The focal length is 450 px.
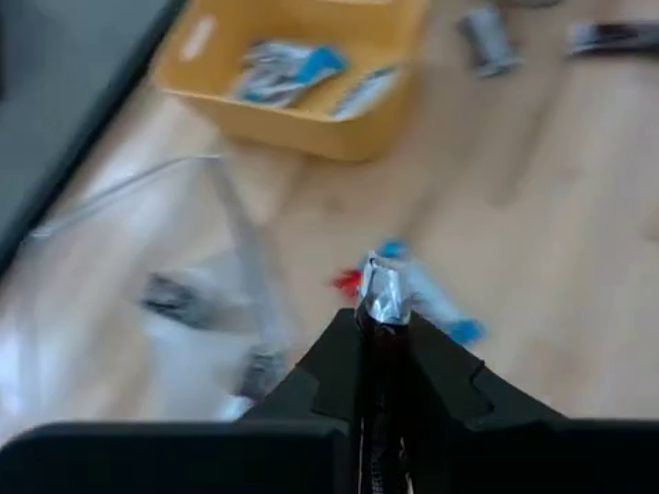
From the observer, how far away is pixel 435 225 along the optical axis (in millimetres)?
337

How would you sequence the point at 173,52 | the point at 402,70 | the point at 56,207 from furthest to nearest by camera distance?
1. the point at 56,207
2. the point at 173,52
3. the point at 402,70

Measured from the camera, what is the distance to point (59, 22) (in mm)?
2019

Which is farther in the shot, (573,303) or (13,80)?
(13,80)

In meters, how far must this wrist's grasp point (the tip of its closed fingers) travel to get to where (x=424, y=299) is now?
0.204

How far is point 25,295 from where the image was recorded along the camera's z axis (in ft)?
1.383

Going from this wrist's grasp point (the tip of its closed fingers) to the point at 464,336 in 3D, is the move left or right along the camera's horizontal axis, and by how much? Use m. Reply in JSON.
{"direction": "right", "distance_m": 0.080}

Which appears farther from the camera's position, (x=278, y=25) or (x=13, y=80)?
(x=13, y=80)

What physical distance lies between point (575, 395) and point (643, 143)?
0.618 ft

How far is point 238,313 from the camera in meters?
0.354

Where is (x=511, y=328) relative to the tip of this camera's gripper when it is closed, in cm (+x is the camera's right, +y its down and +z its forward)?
(11.1, 3.5, 18.7)

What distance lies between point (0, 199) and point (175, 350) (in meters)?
1.802

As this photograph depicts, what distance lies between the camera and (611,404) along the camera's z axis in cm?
26.5

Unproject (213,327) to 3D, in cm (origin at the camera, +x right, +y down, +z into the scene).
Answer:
(-9.3, 6.4, 35.6)

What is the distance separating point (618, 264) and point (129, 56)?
50.1 cm

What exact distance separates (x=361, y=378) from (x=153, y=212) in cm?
38.9

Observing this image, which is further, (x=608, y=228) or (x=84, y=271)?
(x=84, y=271)

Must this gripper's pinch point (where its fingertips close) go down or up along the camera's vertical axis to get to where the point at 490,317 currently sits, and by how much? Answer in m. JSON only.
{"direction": "down", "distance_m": 0.028}

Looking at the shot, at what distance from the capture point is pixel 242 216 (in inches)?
15.24

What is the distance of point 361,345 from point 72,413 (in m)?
0.373

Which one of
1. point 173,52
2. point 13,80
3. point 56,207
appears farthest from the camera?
point 13,80

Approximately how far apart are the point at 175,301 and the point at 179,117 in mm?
200

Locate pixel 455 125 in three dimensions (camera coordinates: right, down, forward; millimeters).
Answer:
(103, -100, 363)

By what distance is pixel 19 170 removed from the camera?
1747 mm

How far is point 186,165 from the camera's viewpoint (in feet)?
1.397

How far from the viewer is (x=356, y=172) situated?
0.373 m

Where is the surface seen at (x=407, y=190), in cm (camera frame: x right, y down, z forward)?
(6.2, -4.5, 35.4)
